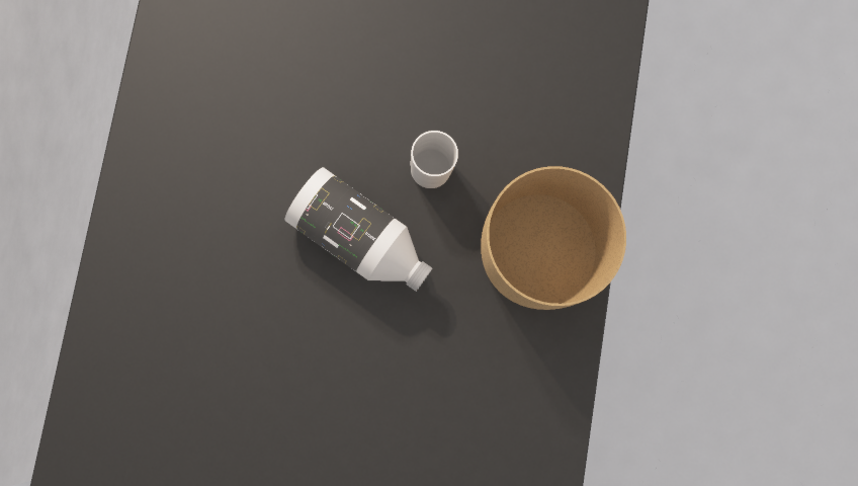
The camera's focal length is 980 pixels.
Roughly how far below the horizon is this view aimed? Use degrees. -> 81°.
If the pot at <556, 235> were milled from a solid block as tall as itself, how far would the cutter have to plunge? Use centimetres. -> 10 centimetres.
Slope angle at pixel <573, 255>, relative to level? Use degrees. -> 0°.
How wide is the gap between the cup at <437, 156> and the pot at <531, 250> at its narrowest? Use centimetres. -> 6 centimetres.
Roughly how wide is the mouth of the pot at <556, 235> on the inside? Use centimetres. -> 14 centimetres.
